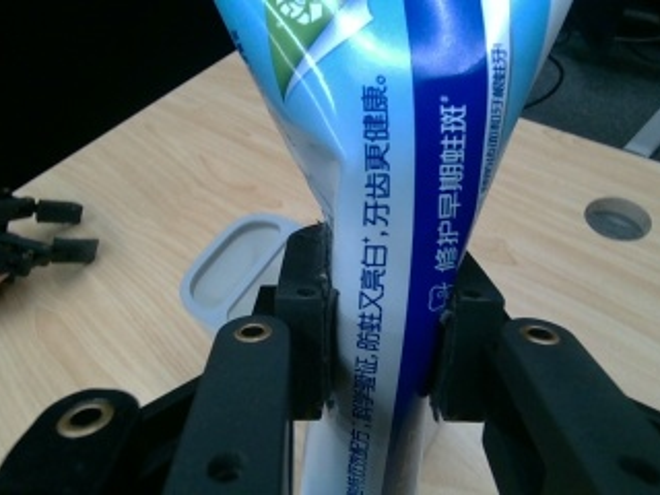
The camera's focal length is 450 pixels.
1. Looking at this photo, would you say the tube located at (392, 186) is nearer to the camera than the surface at (623, 112)?
Yep.
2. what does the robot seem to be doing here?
picking up or moving a tube
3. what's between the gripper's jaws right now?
a blue and white toothpaste tube
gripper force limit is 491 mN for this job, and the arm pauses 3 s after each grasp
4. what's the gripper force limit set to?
491 mN
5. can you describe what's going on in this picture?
a black gripper is holding a shiny blue and white tube with chinese writing up close to the camera. behind it is a light wood table with a pale grey tray-like item and a round hole in the surface. another black gripper-like part pokes in from the left.
